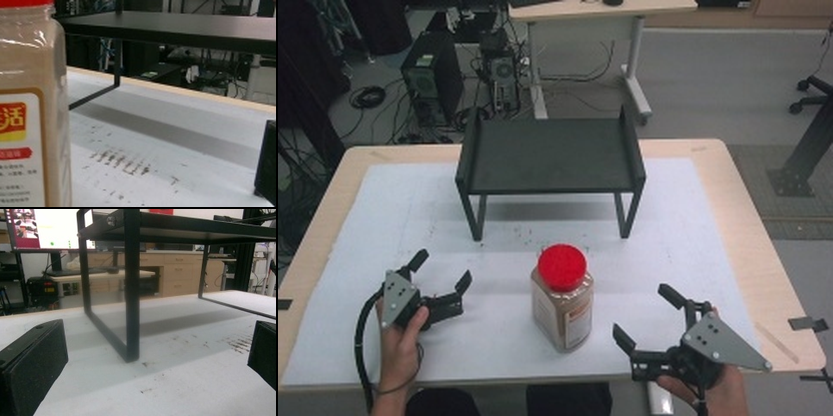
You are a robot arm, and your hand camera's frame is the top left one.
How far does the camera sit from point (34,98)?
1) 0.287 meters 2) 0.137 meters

2

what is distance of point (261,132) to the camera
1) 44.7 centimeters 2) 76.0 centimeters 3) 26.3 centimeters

1

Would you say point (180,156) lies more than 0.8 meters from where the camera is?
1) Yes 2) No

2

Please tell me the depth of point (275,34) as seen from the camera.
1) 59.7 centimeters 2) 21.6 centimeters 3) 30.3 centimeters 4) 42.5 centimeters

3

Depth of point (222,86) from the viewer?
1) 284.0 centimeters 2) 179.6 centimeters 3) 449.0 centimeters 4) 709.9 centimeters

2

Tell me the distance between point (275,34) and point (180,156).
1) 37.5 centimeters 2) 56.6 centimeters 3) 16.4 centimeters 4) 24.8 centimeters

3

